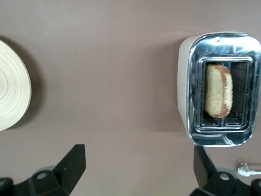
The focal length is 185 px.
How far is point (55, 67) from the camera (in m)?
0.556
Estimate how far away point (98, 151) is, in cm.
61.1
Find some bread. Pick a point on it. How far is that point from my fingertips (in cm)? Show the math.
Where the fingertips would meet: at (141, 149), depth ~ 16.4 cm
Bread: at (219, 90), depth ~ 34.7 cm
Forward = object depth - fingertip depth = 34.7 - 16.4 = 18.3 cm
Right of the fingertips ~ 13.5 cm
Down from the fingertips ~ -4.5 cm
Straight-line distance = sqrt(forward**2 + right**2 + down**2) = sqrt(18.3**2 + 13.5**2 + (-4.5)**2) = 23.2 cm
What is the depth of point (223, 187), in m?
0.095
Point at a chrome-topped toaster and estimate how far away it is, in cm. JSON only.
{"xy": [190, 87], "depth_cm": 38.1}
